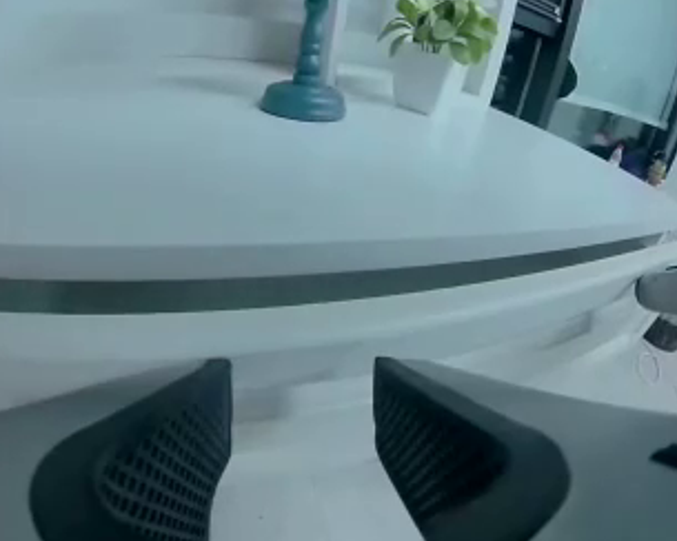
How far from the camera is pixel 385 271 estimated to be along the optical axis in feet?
0.44

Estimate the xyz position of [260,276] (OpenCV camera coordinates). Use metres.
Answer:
(-0.027, 0.002, 0.117)

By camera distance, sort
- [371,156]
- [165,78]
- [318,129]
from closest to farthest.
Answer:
1. [371,156]
2. [318,129]
3. [165,78]

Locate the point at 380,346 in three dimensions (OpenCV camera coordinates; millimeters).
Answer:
(15, 28, 124)

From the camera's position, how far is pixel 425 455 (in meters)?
0.08

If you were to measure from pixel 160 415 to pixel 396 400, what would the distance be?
62 mm

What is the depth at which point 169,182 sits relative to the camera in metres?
0.13

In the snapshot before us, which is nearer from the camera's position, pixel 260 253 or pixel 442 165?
pixel 260 253

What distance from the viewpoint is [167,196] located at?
12.5 centimetres

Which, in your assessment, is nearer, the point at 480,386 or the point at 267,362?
the point at 480,386

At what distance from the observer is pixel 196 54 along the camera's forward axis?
49.0cm

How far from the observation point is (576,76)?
1.23 m

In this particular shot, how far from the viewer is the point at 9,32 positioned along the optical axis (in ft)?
1.09

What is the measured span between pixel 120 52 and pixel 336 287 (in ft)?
2.07

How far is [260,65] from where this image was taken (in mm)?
475

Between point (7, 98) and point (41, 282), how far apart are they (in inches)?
9.94

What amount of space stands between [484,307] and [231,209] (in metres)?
0.11

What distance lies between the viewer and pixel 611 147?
187.0 centimetres

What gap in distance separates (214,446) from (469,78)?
1.987ft

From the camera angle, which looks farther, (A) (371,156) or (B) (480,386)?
(A) (371,156)

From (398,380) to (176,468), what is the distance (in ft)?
0.20

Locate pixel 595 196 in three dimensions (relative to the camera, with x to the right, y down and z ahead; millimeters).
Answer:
(202, -48, 228)

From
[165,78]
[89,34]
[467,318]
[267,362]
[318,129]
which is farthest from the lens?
[89,34]
